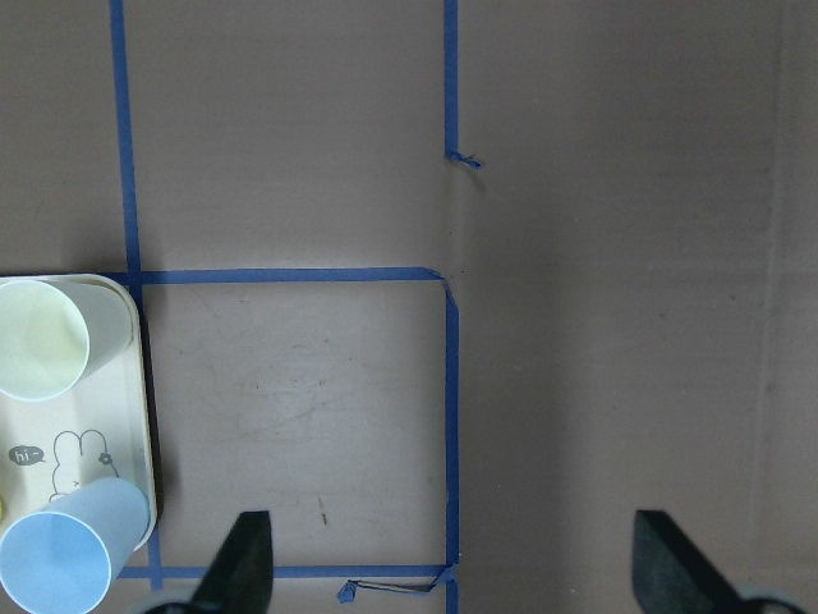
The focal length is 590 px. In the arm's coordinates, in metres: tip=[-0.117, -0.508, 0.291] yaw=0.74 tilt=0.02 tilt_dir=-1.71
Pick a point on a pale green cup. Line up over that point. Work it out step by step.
Pale green cup: at (45, 340)
Going straight down, the gripper lands at: (433, 339)
Gap right in the image ≈ -0.299 m
Gap up in the image ≈ 0.001 m
Image right, in the arm's axes = (cos(yaw), sin(yaw)) = (cos(0.74), sin(0.74)) = (0.738, 0.674)
Image up, in the arm's axes = (-sin(yaw), cos(yaw)) = (-0.674, 0.738)
Move = gap right * image right + gap up * image up = -0.299 * (0.738, 0.674) + 0.001 * (-0.674, 0.738) = (-0.221, -0.201) m
New position = tip + move = (-0.117, -0.508) + (-0.221, -0.201) = (-0.338, -0.709) m
Length of the move = sqrt((-0.221)^2 + (-0.201)^2) = 0.299 m
Lined up before the move (within 0.02 m)? 0.299 >= 0.02, so no
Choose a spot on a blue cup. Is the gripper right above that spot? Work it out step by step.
Blue cup: at (72, 558)
Going straight down, the gripper lands at: (433, 339)
Gap right in the image ≈ -0.270 m
Gap up in the image ≈ -0.157 m
Image right, in the arm's axes = (cos(yaw), sin(yaw)) = (cos(0.74), sin(0.74)) = (0.738, 0.674)
Image up, in the arm's axes = (-sin(yaw), cos(yaw)) = (-0.674, 0.738)
Move = gap right * image right + gap up * image up = -0.270 * (0.738, 0.674) + (-0.157) * (-0.674, 0.738) = (-0.093, -0.298) m
New position = tip + move = (-0.117, -0.508) + (-0.093, -0.298) = (-0.210, -0.806) m
Length of the move = sqrt((-0.093)^2 + (-0.298)^2) = 0.312 m
Lined up (within 0.02 m)? 0.312 >= 0.02, so no
